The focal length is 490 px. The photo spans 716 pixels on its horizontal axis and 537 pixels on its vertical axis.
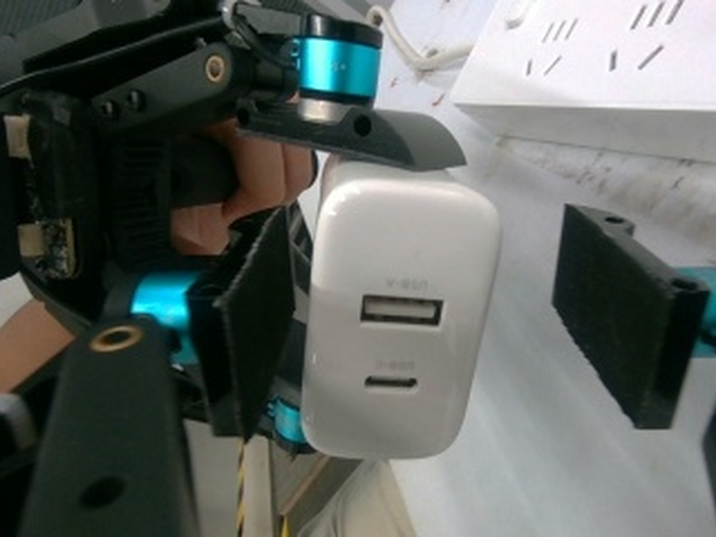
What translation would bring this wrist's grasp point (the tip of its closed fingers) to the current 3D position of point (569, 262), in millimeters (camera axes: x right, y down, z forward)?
(32, -8, -5)

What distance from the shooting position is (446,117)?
29.0 centimetres

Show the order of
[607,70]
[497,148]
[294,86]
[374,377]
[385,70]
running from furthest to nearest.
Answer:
[385,70]
[497,148]
[607,70]
[294,86]
[374,377]

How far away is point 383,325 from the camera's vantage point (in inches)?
2.62

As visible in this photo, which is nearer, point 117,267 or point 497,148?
point 117,267

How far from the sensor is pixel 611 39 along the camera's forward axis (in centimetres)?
14.8

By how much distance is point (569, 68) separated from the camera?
0.529 ft

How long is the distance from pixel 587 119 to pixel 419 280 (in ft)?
0.41

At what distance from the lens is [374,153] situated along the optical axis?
7.2 centimetres

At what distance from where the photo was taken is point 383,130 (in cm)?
7.1

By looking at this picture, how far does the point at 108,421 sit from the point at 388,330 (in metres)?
0.04

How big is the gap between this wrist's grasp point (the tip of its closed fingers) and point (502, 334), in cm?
8.4

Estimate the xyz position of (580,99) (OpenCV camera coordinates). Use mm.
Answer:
(71, -54, 150)

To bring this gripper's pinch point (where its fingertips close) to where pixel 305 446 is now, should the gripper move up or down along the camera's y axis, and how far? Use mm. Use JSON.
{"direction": "down", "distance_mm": 34}

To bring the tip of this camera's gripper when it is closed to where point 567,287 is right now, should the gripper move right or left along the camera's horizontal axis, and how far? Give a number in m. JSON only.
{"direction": "right", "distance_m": 0.032}

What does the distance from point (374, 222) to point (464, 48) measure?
27.0 cm

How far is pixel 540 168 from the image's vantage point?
0.656 feet

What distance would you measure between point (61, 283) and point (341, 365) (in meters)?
0.09

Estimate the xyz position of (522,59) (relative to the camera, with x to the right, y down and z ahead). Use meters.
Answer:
(0.065, -0.082, 0.187)

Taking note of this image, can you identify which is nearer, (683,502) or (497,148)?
(683,502)

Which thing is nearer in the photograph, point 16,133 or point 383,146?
point 383,146

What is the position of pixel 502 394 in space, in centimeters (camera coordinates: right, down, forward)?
(5.2, 4.5, 17.1)

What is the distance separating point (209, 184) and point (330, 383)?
0.392 feet

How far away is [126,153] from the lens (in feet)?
0.38

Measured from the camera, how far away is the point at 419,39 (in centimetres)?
38.2

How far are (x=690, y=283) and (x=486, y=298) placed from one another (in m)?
0.03

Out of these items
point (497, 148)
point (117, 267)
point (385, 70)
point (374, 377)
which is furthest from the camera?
point (385, 70)
